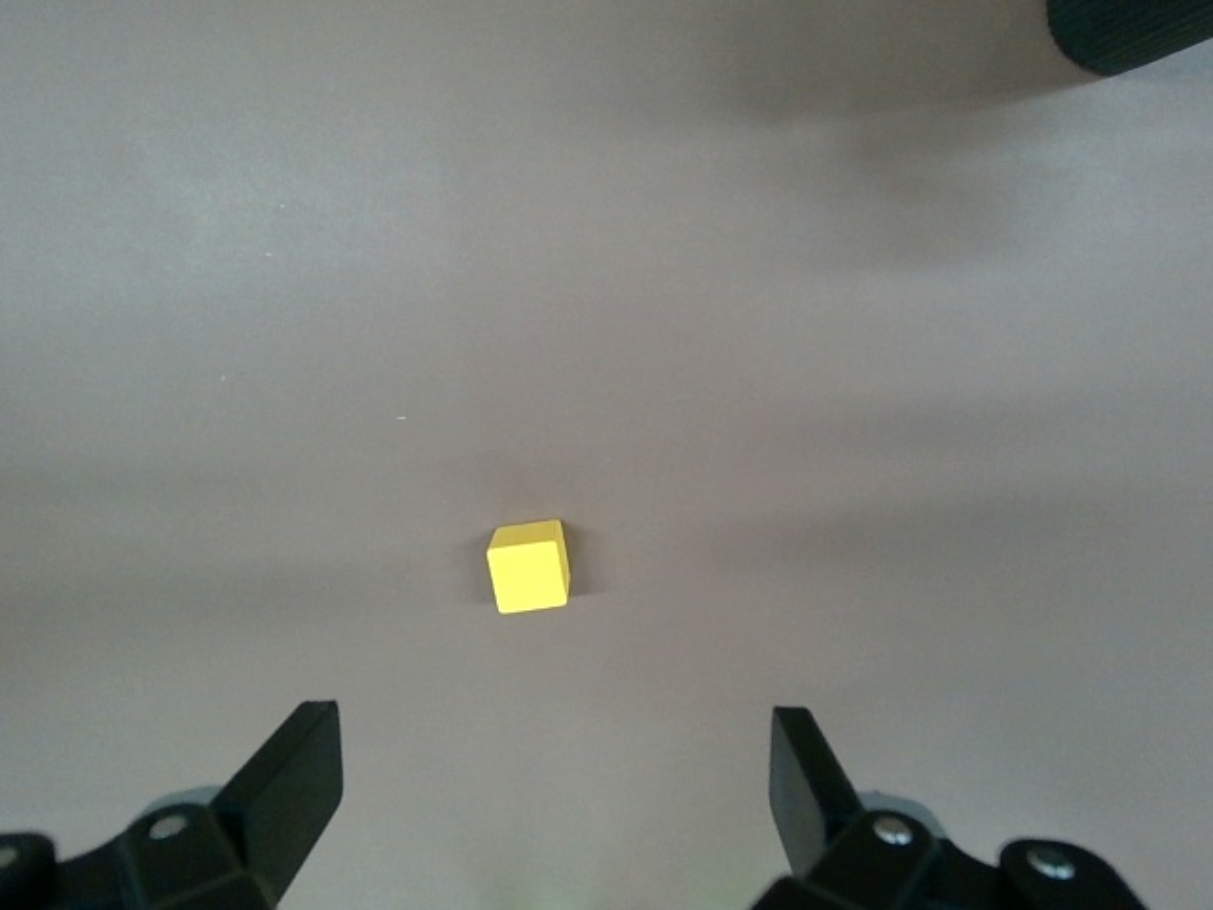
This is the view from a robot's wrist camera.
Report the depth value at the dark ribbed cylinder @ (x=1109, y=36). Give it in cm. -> 42.4 centimeters.
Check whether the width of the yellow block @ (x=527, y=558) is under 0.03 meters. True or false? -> False.
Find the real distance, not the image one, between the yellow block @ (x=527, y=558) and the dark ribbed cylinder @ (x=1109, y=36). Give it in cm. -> 47.3 centimeters.
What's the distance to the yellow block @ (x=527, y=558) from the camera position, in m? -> 0.496 meters.
